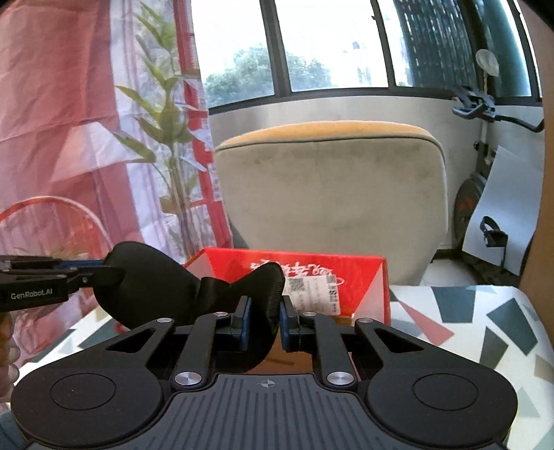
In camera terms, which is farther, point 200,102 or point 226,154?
point 200,102

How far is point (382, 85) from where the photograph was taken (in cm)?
132.4

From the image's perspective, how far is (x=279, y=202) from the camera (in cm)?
44.7

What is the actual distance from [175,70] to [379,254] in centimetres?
81.6

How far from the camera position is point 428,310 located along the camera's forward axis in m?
0.388

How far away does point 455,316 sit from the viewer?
0.353 m

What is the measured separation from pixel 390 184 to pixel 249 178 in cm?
23.4

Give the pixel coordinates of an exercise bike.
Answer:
(485,110)

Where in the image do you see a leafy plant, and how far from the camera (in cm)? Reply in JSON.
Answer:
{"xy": [162, 114], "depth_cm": 67.9}

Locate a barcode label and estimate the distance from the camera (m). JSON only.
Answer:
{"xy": [315, 290], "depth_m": 0.398}

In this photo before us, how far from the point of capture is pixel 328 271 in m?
0.378

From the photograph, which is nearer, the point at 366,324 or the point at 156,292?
the point at 366,324

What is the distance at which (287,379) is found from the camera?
0.188 feet

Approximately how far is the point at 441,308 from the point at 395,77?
5.210 feet

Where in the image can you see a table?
(485, 311)

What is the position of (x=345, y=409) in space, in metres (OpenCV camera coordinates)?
(0.017, 0.036, 0.045)

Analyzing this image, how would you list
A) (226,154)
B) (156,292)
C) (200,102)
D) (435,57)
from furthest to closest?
(435,57), (200,102), (226,154), (156,292)

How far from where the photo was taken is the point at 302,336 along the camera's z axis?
9.2cm

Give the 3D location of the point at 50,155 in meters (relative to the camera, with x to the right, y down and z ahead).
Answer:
(-0.470, -0.190, 0.399)

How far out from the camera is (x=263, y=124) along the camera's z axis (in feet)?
5.057

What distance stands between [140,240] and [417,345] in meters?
0.728
